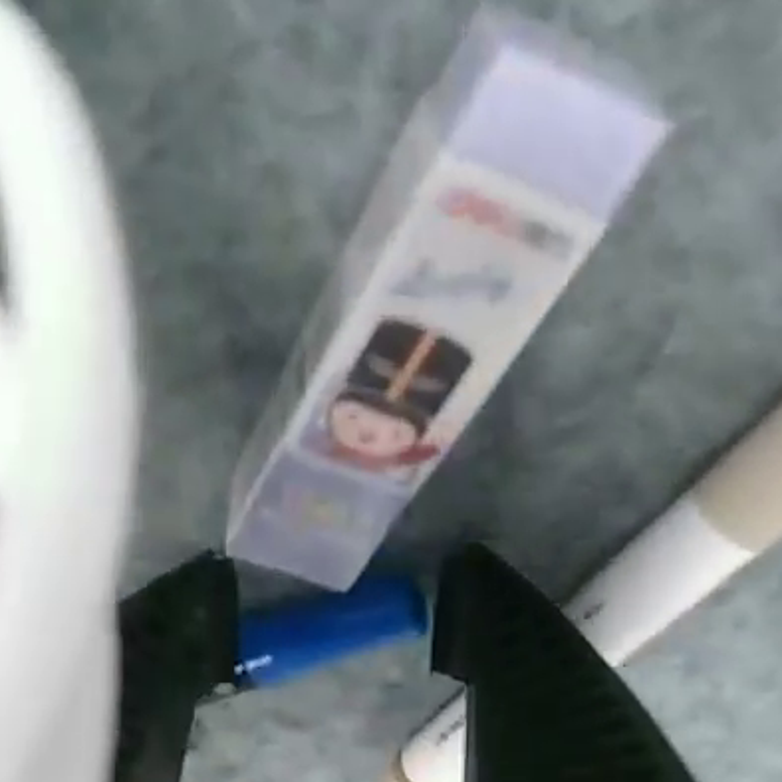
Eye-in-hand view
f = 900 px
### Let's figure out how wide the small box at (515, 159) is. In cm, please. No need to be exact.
2

